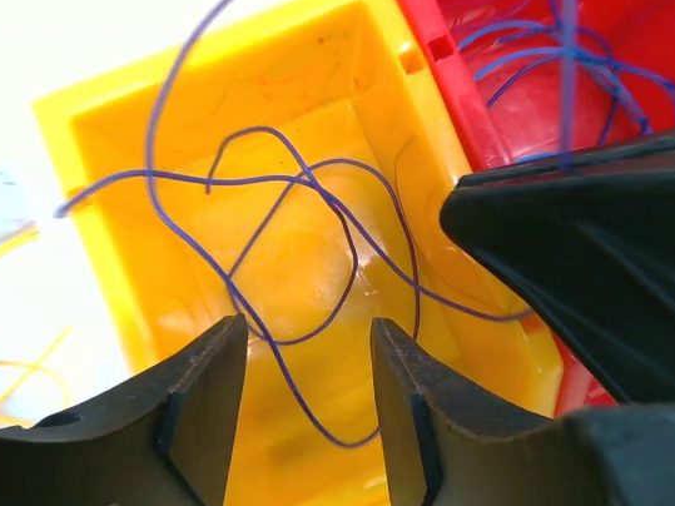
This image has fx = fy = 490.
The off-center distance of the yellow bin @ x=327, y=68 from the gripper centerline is 0.7 cm to the right.
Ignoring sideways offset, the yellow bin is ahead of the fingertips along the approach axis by 10.1 cm.
